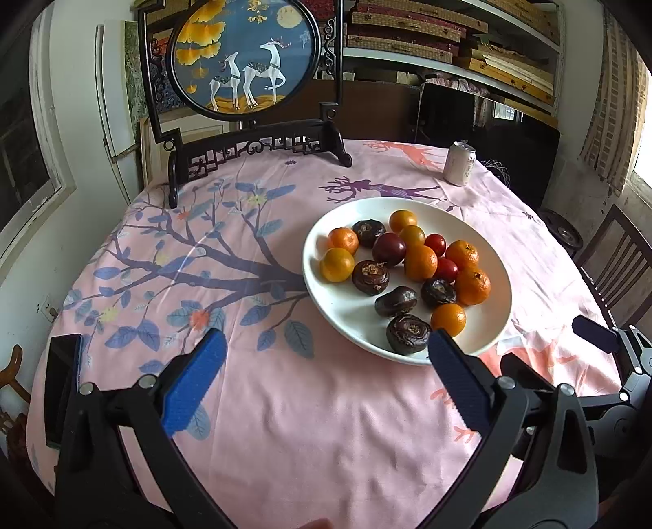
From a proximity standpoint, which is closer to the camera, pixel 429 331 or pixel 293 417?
pixel 293 417

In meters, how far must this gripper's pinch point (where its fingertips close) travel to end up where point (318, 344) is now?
0.111

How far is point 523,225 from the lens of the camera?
1.243ft

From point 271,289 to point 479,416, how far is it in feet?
0.799

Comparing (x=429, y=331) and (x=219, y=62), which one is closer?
(x=429, y=331)

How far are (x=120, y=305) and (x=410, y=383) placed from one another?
1.163ft

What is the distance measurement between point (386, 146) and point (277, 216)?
43.5cm

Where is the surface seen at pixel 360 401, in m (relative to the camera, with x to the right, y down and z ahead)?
(0.029, 0.125, 0.190)

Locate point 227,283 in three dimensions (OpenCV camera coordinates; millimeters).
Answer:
(-117, 29, 281)

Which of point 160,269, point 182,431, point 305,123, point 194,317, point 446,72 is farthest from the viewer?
point 446,72

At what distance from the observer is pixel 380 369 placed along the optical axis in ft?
0.698

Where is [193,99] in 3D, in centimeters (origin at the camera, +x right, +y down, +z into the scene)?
(-24.6, -29.4, 34.8)

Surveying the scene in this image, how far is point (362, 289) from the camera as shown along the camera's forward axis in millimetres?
260

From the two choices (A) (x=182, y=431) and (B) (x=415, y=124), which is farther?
(B) (x=415, y=124)

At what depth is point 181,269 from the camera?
0.296m

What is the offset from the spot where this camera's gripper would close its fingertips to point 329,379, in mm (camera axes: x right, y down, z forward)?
(4, 74, 75)

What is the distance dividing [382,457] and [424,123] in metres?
1.241

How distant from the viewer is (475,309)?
250 millimetres

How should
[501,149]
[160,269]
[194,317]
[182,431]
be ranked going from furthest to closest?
[501,149], [160,269], [194,317], [182,431]

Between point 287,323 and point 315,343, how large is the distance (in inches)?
1.45

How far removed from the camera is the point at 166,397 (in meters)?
0.060

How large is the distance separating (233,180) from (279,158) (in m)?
0.132

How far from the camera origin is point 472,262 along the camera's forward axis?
0.880 ft

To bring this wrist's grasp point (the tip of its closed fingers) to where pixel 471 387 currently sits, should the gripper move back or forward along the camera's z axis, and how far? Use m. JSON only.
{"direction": "back", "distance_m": 0.060}

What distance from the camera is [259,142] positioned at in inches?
18.94

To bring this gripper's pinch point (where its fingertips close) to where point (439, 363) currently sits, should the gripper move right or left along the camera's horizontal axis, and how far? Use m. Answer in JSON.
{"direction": "right", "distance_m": 0.053}

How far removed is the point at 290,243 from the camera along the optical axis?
32.9cm
